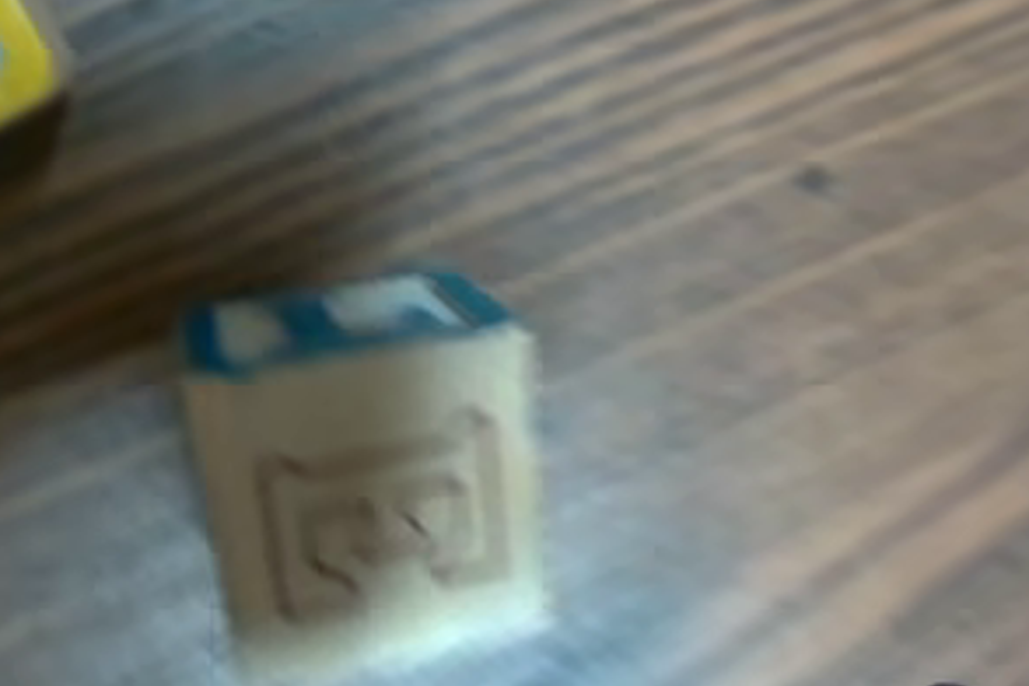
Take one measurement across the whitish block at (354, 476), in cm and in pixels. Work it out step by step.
Real size ≈ 2.8 cm
Opposite edges: (208, 500), (530, 448)
Apparent size = √((530 - 208)² + (500 - 448)²) = 326 px
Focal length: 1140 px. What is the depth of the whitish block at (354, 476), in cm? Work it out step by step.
Depth = focal length · real size / apparent size = 1140 · 2.8 / 326 = 9.8 cm
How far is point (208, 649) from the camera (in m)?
0.131
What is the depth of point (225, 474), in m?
0.095
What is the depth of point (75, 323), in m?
0.119
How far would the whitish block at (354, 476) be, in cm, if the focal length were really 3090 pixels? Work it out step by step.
Depth = focal length · real size / apparent size = 3090 · 2.8 / 326 = 26.5 cm
